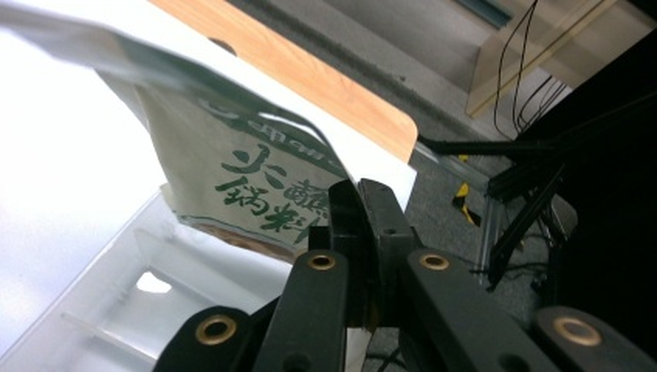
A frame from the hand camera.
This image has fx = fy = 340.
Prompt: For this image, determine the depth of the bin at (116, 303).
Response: 21.8 cm

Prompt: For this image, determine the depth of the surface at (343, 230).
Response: 8.8 cm

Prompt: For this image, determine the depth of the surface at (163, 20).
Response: 33.6 cm

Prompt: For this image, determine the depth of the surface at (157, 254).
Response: 22.5 cm

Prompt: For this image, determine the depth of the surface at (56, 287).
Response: 21.1 cm

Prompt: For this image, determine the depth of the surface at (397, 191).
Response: 34.3 cm

